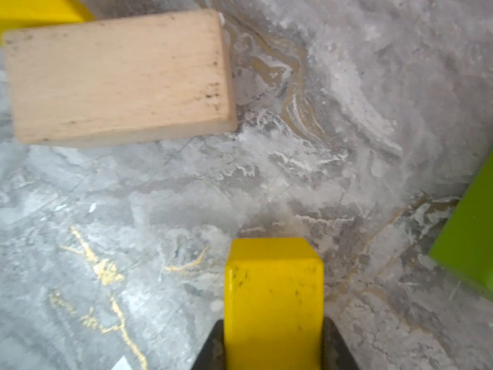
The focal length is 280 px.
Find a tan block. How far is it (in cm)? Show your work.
Pixel: (124, 80)
Edge pixels: (10, 93), (230, 69)
Apparent size = √((230 − 10)² + (93 − 69)²) = 221 px
Real size ≈ 6.0 cm
Depth = focal length × real size / apparent size = 280 × 6.0 / 221 = 7.6 cm
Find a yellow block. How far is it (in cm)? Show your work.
Pixel: (273, 270)
Edge pixels: (224, 334), (321, 335)
Apparent size = √((321 − 224)² + (335 − 334)²) = 97 px
Real size ≈ 2.6 cm
Depth = focal length × real size / apparent size = 280 × 2.6 / 97 = 7.5 cm
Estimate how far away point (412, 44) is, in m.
0.111
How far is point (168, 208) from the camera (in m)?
0.109
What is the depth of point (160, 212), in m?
0.109
